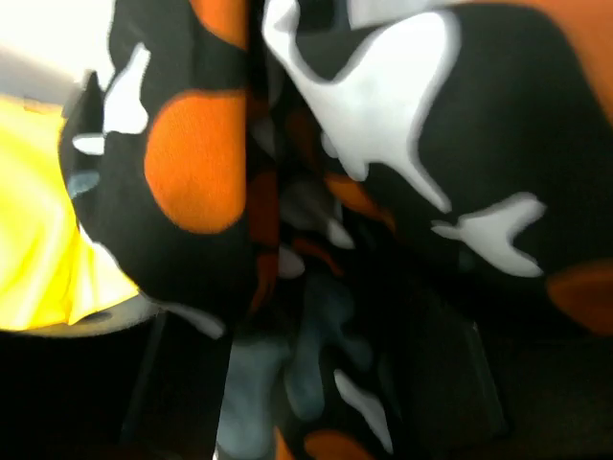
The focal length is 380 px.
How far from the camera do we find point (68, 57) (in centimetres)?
38.3

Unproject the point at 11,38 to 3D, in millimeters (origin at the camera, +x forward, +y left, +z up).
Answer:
(370, 305, 172)

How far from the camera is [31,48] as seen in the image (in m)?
0.380

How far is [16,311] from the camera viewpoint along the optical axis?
0.981 ft

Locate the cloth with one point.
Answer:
[192, 154]

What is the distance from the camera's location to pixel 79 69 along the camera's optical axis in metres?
0.395

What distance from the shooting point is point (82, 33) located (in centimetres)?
34.3

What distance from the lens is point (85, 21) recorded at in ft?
1.080

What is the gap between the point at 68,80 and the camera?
41.9cm

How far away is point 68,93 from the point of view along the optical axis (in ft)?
1.441
